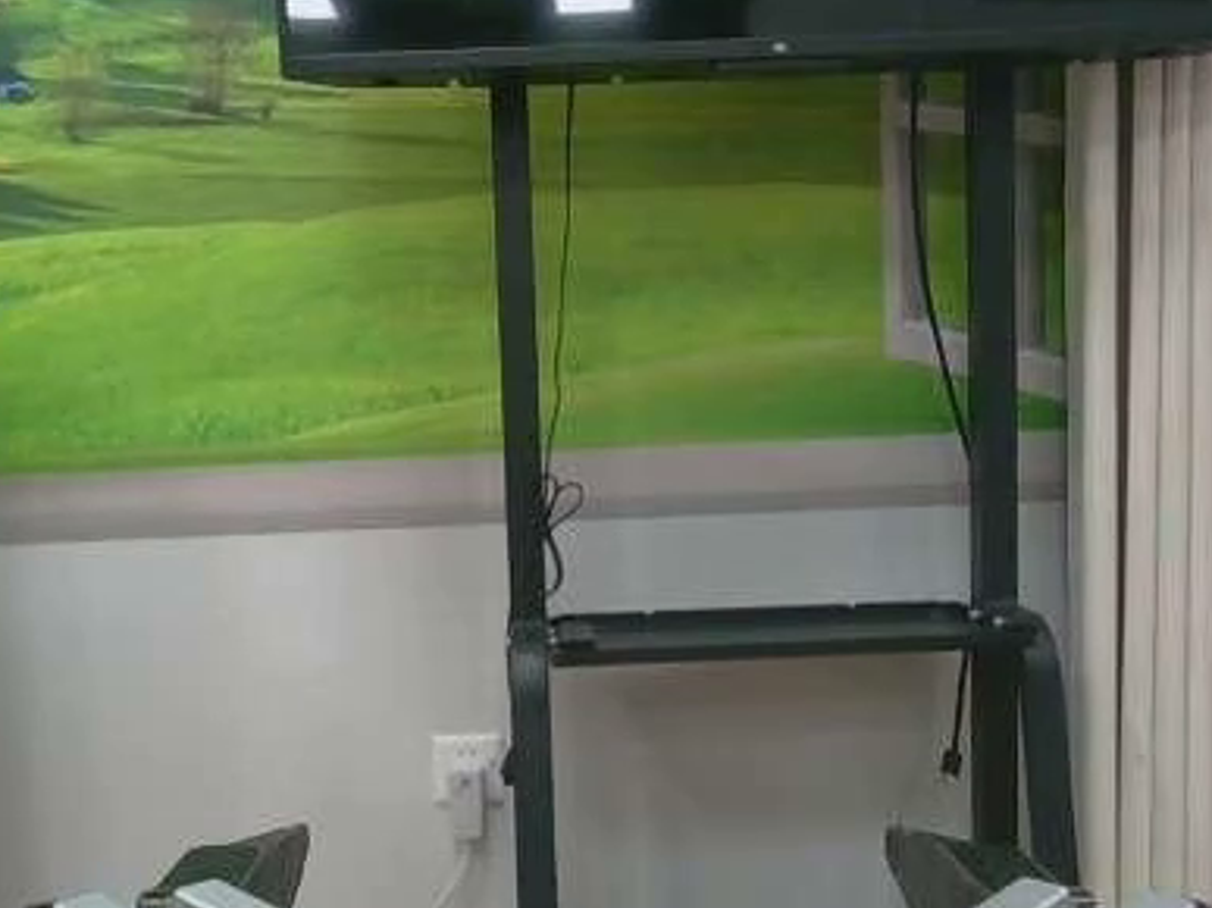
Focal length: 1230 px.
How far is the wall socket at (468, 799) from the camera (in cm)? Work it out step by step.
Real span ≈ 12.5 cm
Edges: (468, 737), (468, 840)
Span in pixels = 840 - 737 = 103 px
Distance from the camera = focal length × real span / span in pixels = 1230 × 12.5 / 103 = 149.3 cm
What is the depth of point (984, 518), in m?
1.35
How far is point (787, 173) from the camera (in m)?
1.43
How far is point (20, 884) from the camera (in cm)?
154.6
